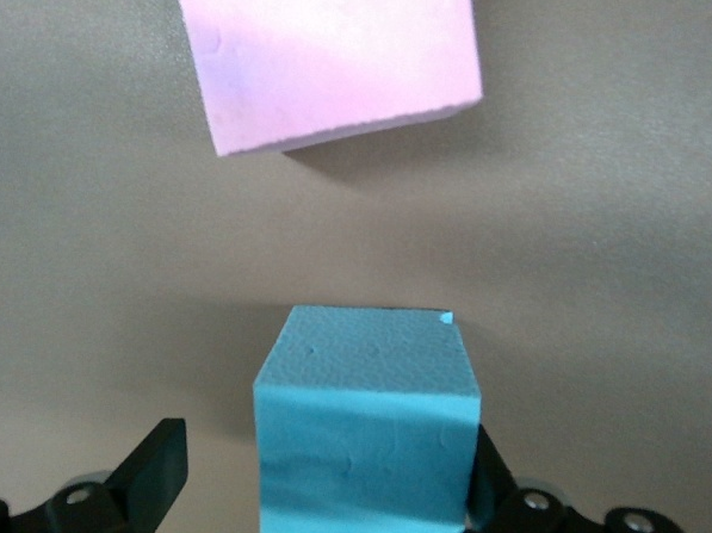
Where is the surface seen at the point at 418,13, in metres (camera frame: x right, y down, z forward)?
(0.012, -0.051, 0.093)

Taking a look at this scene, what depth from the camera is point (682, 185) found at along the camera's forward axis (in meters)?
0.153

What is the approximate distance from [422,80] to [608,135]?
0.088 metres

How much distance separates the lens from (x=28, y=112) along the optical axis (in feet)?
0.536

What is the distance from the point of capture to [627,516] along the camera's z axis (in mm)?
96

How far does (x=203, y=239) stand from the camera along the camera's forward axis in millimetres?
171

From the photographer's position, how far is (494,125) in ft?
0.502

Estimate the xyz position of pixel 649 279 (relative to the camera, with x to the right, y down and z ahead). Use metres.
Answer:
(0.103, 0.005, 0.162)

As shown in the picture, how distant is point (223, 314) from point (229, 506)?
0.303 ft

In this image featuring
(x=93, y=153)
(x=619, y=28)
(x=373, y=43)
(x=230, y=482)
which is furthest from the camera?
(x=230, y=482)

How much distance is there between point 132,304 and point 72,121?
7.0cm

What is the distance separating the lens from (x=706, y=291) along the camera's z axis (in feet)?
0.531

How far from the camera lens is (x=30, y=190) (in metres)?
0.171

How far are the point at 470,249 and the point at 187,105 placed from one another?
111mm

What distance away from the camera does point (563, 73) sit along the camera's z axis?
0.147 metres

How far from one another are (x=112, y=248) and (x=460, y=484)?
147 millimetres

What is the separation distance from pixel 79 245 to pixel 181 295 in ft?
0.143

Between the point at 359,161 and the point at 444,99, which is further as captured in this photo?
the point at 359,161

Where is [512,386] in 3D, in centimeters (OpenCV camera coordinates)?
(6.0, 4.6, 17.7)

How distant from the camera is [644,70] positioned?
0.145m

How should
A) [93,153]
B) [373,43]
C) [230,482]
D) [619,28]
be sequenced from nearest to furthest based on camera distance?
[373,43]
[619,28]
[93,153]
[230,482]

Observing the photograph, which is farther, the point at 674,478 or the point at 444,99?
the point at 674,478

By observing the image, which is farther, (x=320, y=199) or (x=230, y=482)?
(x=230, y=482)
